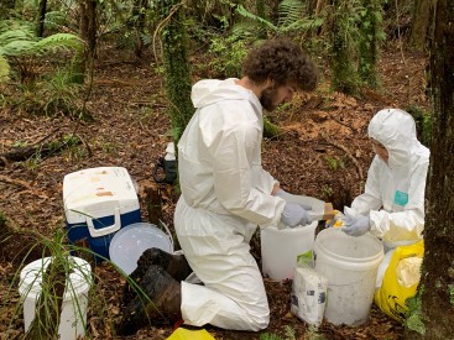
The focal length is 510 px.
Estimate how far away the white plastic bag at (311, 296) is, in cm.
251.2
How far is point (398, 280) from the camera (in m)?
2.52
